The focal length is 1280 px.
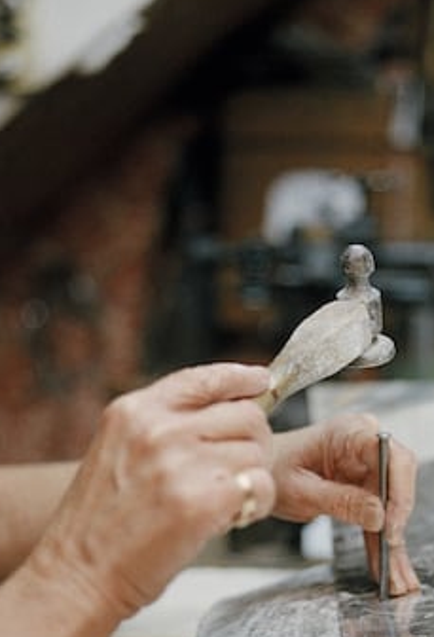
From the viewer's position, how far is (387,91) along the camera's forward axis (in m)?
5.33

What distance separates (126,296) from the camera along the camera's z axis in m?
5.62

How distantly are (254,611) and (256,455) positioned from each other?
32 centimetres

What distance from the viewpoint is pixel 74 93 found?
4160 millimetres

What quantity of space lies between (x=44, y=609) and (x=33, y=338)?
189 inches

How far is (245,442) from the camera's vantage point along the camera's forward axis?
0.98 metres

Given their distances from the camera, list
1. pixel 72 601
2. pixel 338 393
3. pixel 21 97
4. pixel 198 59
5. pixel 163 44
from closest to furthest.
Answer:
pixel 72 601 < pixel 338 393 < pixel 21 97 < pixel 163 44 < pixel 198 59

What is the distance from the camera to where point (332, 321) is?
1.07 metres

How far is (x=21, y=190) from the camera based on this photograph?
16.4 feet

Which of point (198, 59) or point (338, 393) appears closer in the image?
point (338, 393)

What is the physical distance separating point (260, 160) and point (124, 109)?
686mm

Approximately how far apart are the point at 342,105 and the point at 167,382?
446cm

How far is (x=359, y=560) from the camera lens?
4.28 ft

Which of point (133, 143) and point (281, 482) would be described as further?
point (133, 143)

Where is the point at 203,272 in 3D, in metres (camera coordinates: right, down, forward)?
(-0.05, -0.18, 5.14)

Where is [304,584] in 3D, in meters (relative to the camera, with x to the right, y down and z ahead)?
(0.09, 0.27, 1.28)

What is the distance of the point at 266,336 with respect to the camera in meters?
4.96

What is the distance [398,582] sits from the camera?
118cm

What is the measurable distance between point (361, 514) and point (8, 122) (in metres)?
2.82

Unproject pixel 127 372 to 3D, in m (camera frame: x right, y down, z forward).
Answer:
(-0.38, 0.23, 5.57)

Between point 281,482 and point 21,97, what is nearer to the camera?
point 281,482

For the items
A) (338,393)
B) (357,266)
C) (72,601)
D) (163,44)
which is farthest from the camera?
(163,44)

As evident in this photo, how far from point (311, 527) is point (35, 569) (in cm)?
125
